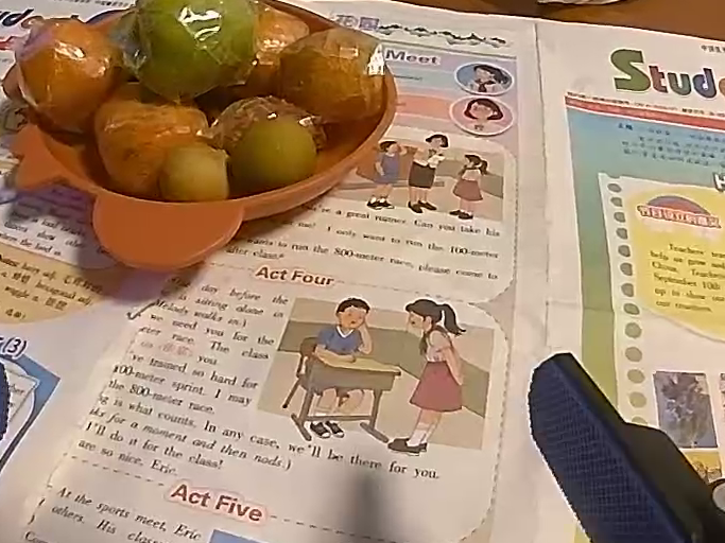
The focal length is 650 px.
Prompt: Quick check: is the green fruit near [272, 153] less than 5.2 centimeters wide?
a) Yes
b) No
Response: a

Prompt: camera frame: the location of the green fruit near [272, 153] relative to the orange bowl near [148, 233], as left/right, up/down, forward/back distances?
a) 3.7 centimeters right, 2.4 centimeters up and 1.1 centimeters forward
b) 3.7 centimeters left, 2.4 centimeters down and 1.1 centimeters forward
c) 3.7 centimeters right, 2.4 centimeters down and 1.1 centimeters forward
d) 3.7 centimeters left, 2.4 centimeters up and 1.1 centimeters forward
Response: a

